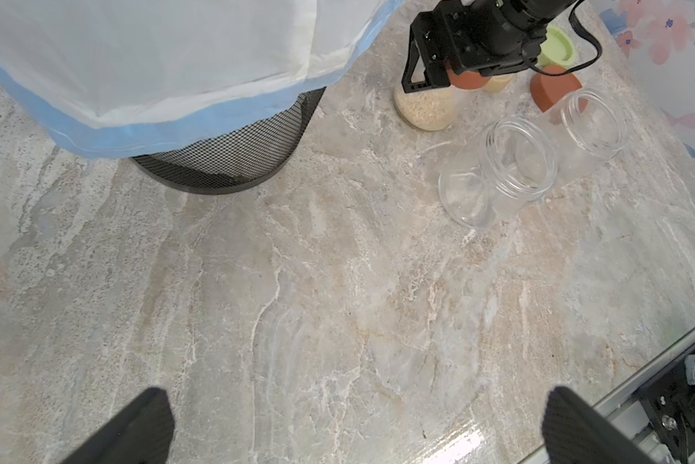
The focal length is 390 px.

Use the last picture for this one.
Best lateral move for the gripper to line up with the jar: right.
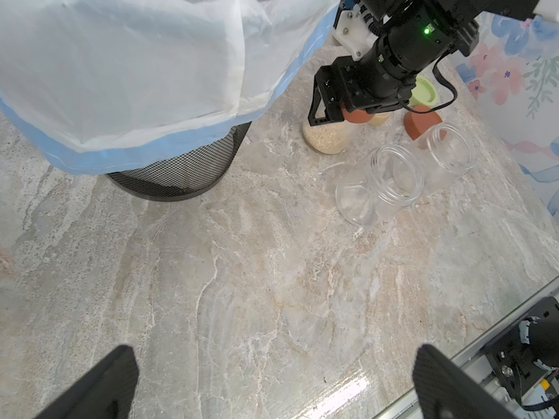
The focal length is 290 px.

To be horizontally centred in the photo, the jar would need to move left.
